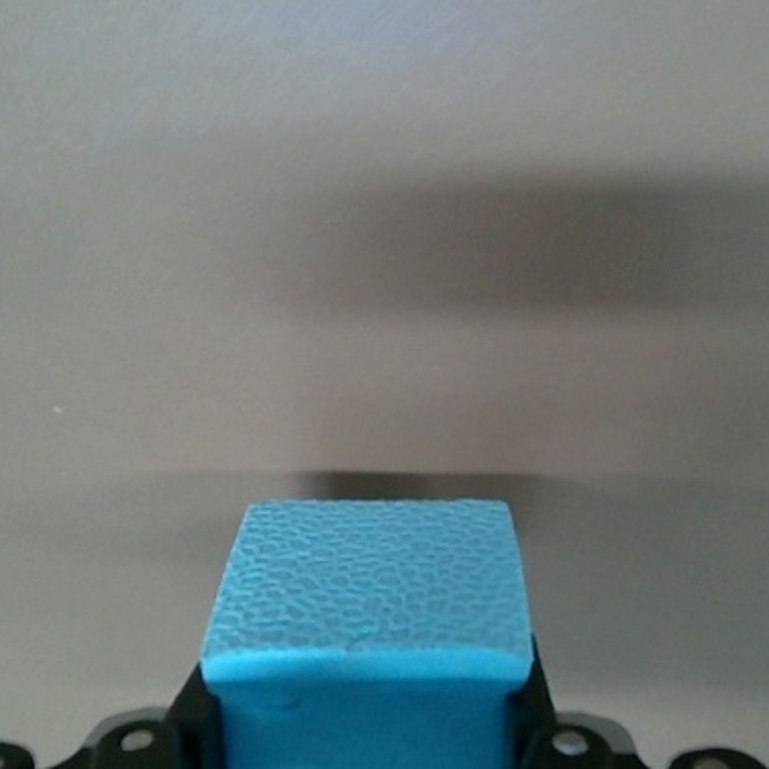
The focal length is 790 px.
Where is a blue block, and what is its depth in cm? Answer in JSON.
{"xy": [366, 659], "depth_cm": 13.3}
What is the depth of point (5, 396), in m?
0.209
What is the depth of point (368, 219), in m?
0.186
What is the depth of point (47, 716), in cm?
25.3
